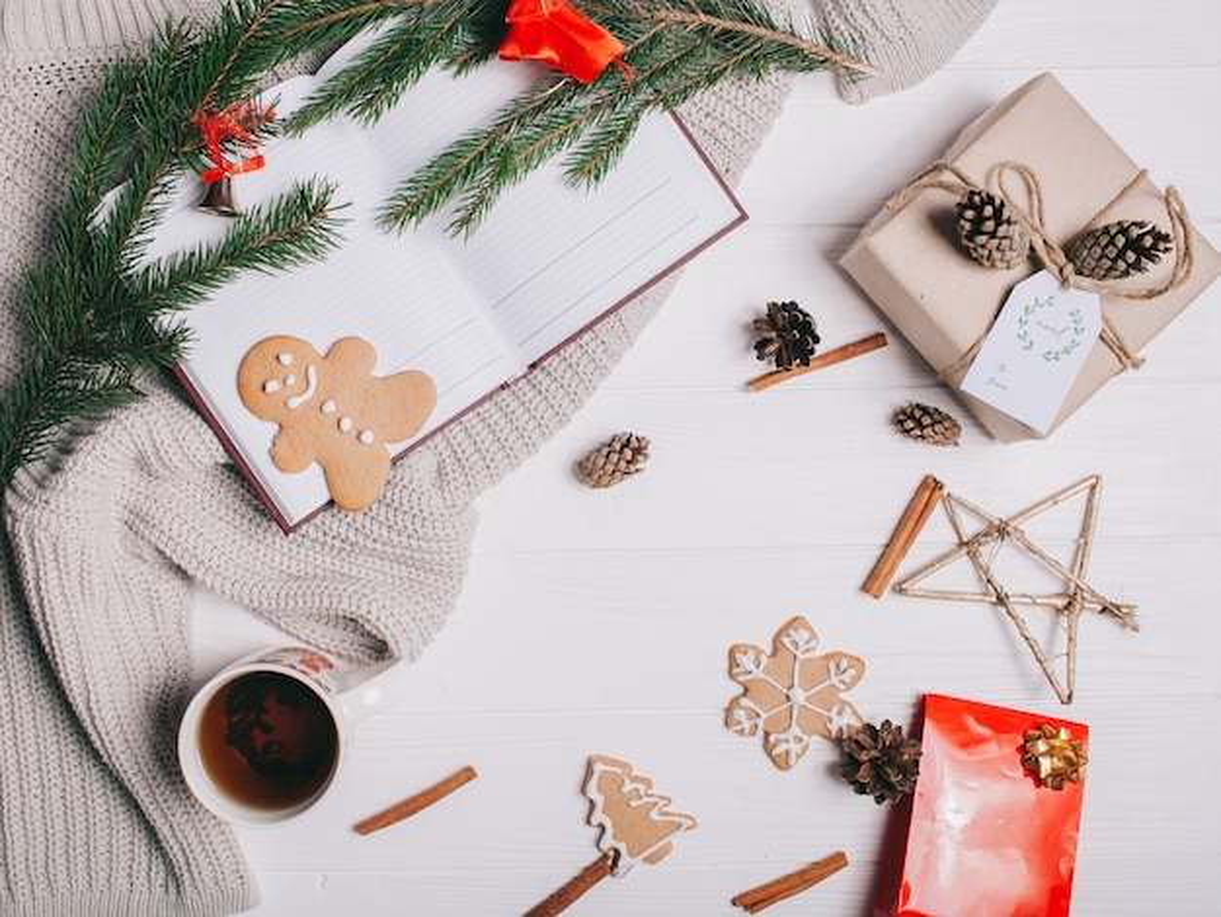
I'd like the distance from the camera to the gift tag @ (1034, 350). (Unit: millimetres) Approx. 743 millimetres.
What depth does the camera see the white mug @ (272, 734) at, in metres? Approx. 0.739 metres.
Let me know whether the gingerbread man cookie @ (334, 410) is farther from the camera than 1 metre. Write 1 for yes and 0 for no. 0
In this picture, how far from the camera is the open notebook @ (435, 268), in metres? Approx. 0.739 metres.
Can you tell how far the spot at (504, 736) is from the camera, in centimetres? Approx. 79.2 centimetres.
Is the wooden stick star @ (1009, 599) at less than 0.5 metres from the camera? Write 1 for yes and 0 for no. 0
